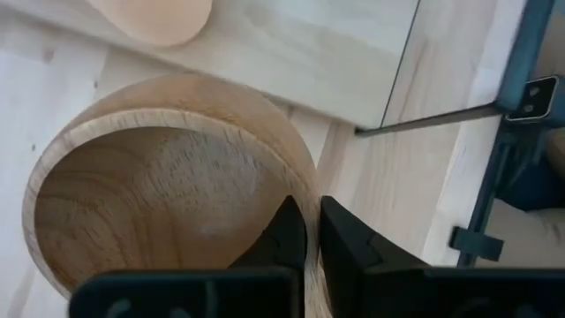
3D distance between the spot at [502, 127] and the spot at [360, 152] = 17 centimetres
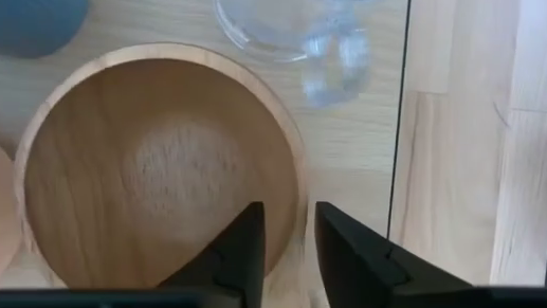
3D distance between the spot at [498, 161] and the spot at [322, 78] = 15 centimetres
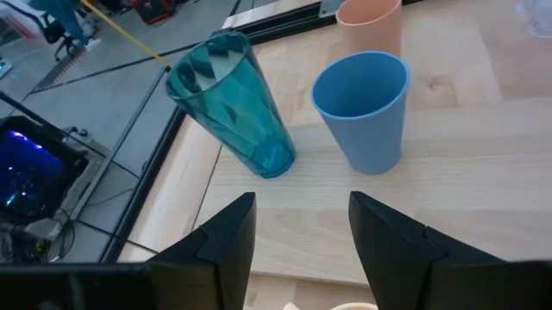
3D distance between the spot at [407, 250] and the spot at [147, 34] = 437 centimetres
